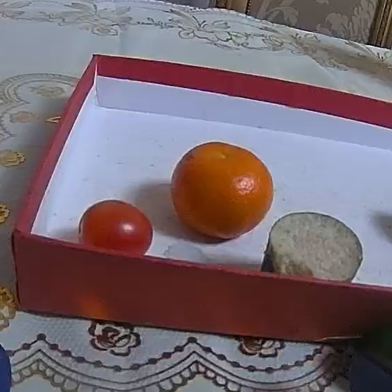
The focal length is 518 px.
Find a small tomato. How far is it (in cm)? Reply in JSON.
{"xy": [115, 226], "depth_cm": 18.6}
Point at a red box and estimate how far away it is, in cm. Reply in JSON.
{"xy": [305, 305], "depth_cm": 16.6}
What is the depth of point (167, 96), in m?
0.316
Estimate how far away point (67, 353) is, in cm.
16.3
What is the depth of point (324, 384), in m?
0.170
